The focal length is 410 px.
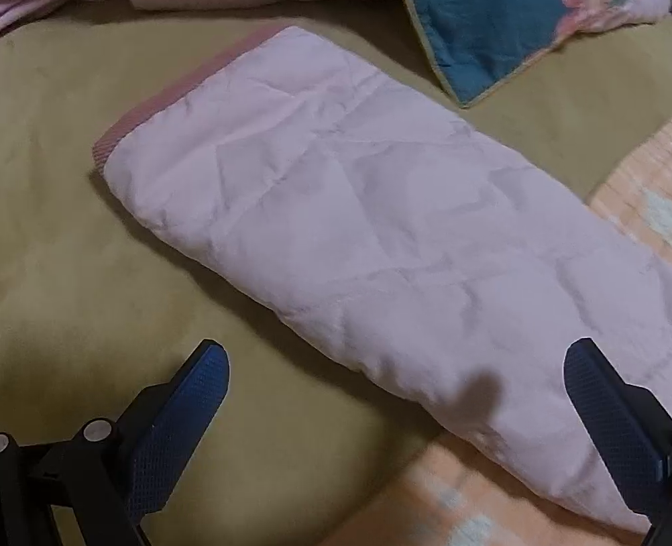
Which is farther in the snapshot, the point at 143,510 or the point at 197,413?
the point at 197,413

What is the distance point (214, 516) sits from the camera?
12.4 cm

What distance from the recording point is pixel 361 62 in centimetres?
21.8

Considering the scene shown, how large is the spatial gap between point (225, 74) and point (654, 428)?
0.705ft

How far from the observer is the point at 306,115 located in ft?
0.611

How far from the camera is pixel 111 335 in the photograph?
147 millimetres

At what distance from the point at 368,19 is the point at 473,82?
99 mm

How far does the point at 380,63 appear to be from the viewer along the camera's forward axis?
0.256m

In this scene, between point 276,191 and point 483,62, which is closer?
point 276,191

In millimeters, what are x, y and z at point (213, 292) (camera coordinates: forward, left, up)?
(163, 50, -9)

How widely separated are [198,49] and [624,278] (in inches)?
11.36

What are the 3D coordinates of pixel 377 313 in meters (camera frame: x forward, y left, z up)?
(0.143, -0.014, -0.014)

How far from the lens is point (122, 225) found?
0.548ft

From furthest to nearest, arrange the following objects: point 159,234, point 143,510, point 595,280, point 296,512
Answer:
point 595,280, point 159,234, point 296,512, point 143,510

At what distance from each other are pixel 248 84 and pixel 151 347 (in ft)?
0.420

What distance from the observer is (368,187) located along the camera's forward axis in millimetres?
171

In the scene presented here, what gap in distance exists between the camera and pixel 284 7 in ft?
0.863

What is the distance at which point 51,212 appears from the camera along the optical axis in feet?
0.532

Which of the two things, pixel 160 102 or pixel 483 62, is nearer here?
pixel 160 102

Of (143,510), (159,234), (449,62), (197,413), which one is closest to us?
(143,510)

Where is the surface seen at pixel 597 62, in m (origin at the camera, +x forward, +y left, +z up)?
(0.376, -0.310, 0.252)

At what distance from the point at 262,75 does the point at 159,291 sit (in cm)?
11.5

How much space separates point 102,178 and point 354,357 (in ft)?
0.475
